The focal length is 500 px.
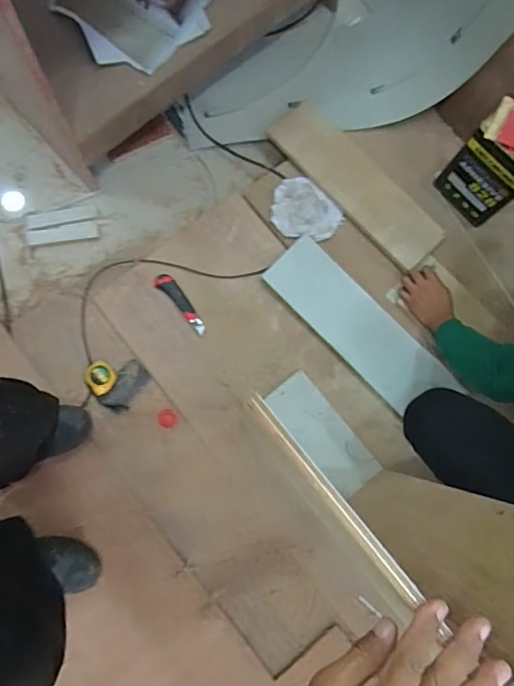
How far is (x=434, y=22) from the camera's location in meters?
1.185

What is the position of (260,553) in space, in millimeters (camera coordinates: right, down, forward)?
(8, 469, 1109)

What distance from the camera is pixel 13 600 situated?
0.643 metres

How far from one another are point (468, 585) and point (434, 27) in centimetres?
121.6

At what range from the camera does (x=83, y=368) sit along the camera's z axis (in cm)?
116.2

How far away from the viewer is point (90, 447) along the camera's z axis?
113.3 cm

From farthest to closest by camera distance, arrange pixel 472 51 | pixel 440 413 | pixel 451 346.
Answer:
pixel 472 51 → pixel 451 346 → pixel 440 413

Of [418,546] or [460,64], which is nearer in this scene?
[418,546]

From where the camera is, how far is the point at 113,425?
1.148 meters

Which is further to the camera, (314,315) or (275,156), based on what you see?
(275,156)

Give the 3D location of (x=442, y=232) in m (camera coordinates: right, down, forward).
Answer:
(0.463, -0.275, 1.248)

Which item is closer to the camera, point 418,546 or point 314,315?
point 418,546

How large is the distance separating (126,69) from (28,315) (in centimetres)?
60.0

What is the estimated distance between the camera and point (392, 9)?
1.255 metres

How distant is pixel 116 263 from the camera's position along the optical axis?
3.997ft

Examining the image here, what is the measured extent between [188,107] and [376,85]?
1.621ft

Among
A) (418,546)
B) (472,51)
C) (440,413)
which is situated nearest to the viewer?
(418,546)

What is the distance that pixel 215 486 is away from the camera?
3.589 feet

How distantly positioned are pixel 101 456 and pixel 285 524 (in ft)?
1.444

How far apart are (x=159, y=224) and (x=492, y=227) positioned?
2.787ft

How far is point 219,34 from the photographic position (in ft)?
3.732

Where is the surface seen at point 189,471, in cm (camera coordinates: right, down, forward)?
(-15.0, 28.6, 110.8)

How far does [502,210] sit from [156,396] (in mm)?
960
